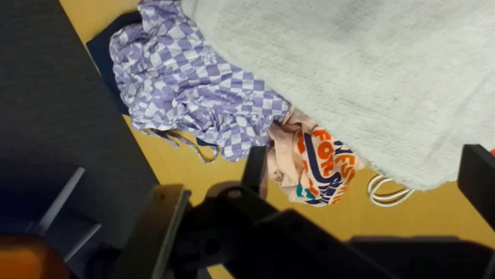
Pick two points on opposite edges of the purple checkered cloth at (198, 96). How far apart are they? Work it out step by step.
True size ≈ 24.8 cm
Edges: (138, 3), (239, 159)
Size in pixels = √((239 − 138)² + (159 − 3)²) = 186 px
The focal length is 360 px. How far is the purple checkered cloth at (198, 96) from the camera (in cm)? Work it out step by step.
Depth = focal length × true size / size in pixels = 360 × 24.8 / 186 = 48.0 cm
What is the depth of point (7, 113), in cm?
149.6
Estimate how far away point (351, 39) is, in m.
0.348
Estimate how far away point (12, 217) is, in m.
1.908
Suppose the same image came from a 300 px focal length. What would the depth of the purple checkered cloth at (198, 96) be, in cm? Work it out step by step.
Depth = focal length × true size / size in pixels = 300 × 24.8 / 186 = 40.0 cm
